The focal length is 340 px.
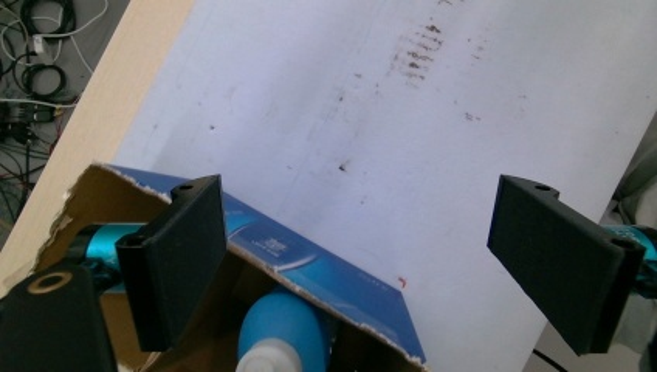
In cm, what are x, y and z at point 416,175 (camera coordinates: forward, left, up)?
(35.7, -9.3, 1.1)

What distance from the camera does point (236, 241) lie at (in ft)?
0.700

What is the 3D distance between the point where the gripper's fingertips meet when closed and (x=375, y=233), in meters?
0.252

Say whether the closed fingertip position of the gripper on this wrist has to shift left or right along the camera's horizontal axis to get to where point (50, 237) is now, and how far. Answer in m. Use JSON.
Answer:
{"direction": "left", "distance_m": 0.193}

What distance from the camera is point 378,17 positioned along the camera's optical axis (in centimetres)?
37.0

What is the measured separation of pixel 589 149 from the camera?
343mm

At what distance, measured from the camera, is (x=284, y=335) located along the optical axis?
186 mm

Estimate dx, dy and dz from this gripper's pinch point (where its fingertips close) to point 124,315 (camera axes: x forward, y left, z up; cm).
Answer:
(13.0, 15.8, -8.7)

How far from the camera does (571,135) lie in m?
0.346

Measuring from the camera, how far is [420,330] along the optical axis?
0.349m

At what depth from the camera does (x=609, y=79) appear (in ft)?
1.133

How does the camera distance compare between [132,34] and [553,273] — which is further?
[132,34]

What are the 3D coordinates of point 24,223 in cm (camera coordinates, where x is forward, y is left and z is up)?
(41.8, 38.2, -4.7)

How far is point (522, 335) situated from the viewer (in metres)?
0.340

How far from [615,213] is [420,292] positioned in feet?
1.172

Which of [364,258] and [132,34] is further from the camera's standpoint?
[132,34]

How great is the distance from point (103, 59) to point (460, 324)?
1.714ft

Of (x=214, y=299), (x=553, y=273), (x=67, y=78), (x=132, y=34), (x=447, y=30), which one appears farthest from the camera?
(x=67, y=78)

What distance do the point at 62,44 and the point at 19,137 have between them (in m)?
0.343

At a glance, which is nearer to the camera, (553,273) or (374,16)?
(553,273)

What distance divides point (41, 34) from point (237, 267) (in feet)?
4.297

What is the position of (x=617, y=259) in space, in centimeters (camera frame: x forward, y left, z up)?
(6.2, -5.4, -1.4)

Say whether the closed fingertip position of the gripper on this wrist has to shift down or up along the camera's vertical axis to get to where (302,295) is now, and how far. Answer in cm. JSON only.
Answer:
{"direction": "down", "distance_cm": 5.7}

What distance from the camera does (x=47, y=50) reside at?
1.125 m

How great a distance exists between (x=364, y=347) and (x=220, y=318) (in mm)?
155

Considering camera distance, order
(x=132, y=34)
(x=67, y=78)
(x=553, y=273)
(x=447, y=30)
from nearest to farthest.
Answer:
(x=553, y=273) → (x=447, y=30) → (x=132, y=34) → (x=67, y=78)

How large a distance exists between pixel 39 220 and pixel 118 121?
159 mm
